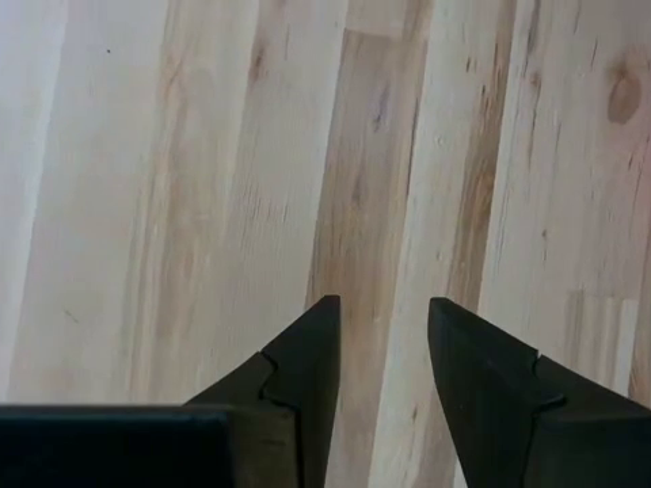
depth reading for the spot at (x=472, y=160): 22cm
dist the spot at (x=606, y=317) to the spot at (x=217, y=64): 24cm
distance between the spot at (x=297, y=31) and the spot at (x=551, y=197): 16cm
Euclidean the spot at (x=202, y=210)–the spot at (x=573, y=35): 21cm
the spot at (x=217, y=64) distance from lens: 22cm
